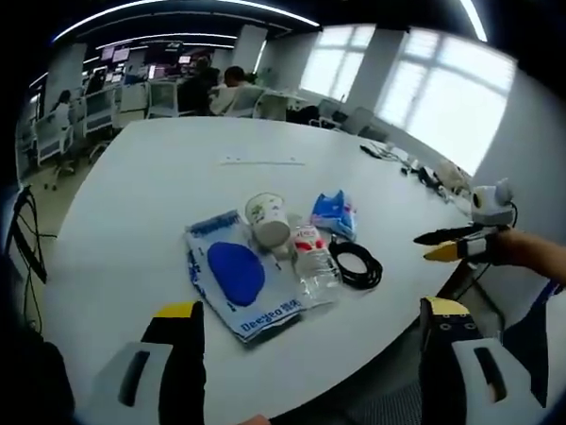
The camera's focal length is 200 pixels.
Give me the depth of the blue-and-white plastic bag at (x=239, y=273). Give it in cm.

About 28.0 cm from the camera.

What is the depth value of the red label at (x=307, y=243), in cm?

Its depth is about 30.2 cm.

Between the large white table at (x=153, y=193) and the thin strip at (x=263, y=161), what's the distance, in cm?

They're about 35.7 cm apart.

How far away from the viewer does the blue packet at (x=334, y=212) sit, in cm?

Its depth is about 45.7 cm.

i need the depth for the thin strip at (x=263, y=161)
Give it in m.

It's 0.627 m away.

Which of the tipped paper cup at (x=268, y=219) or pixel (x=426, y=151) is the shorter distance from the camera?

It looks like the tipped paper cup at (x=268, y=219) is nearer.

